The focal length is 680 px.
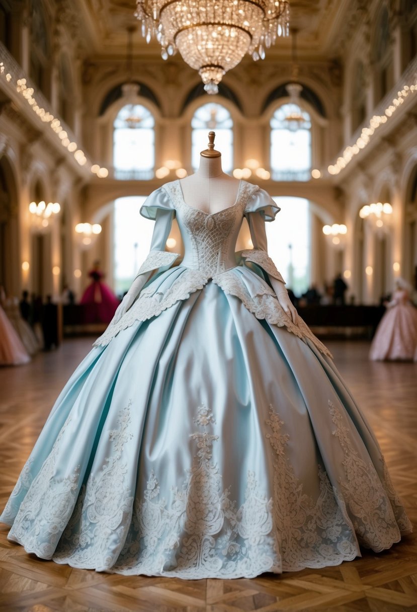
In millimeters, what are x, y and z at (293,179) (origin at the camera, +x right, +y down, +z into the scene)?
(2715, -4065, 21797)

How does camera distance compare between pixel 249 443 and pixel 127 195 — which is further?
pixel 127 195

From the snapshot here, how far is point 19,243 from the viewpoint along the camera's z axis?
1452 cm

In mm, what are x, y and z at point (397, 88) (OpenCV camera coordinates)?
(3973, -4583, 14289)

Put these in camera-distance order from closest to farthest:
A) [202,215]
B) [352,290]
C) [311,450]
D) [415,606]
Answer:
[415,606] < [311,450] < [202,215] < [352,290]

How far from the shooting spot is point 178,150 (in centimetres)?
2192

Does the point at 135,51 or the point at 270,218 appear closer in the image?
the point at 270,218

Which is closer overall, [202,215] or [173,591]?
[173,591]

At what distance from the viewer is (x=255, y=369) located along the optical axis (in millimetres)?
2859

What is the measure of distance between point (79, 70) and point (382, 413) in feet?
58.2

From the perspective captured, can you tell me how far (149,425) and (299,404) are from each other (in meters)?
0.64

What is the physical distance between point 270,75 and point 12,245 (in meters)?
11.4

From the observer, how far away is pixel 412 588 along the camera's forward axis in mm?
2512

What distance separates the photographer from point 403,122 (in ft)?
48.5

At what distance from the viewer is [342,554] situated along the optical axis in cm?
275

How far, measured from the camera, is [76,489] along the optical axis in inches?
109

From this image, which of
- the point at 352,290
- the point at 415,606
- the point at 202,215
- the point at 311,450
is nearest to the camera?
the point at 415,606

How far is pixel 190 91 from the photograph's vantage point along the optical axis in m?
21.8

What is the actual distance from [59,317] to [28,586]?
12.7 m

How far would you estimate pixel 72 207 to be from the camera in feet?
67.2

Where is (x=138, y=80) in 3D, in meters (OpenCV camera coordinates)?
(-2.25, -7.25, 21.80)

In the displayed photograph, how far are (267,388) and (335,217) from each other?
19526mm

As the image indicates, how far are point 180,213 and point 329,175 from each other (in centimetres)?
1904
